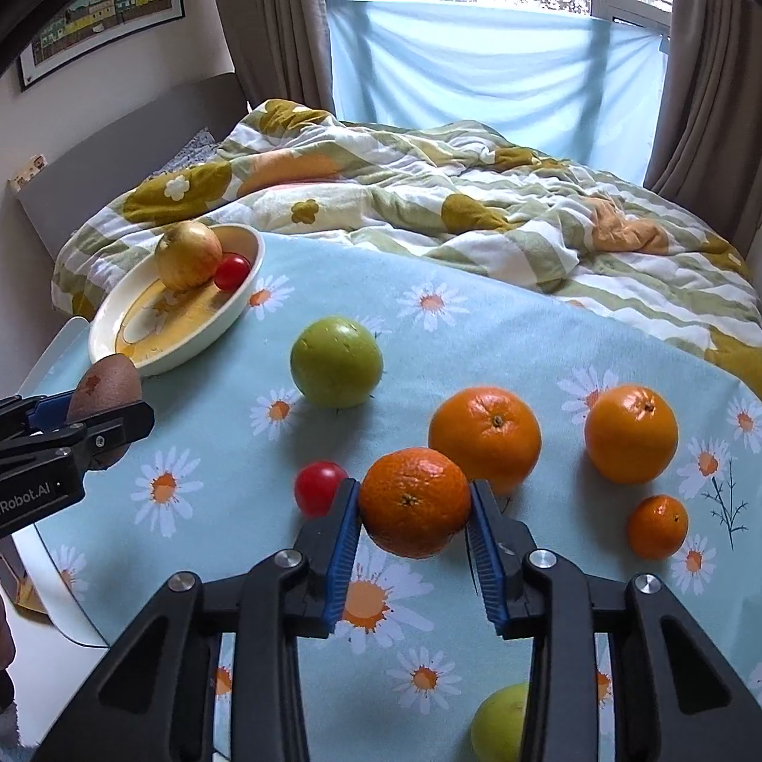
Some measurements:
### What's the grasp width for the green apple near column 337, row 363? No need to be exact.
2 inches

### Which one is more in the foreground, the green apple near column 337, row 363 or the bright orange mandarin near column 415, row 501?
The bright orange mandarin

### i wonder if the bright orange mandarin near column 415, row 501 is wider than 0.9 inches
Yes

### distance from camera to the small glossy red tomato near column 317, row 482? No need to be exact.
7 inches

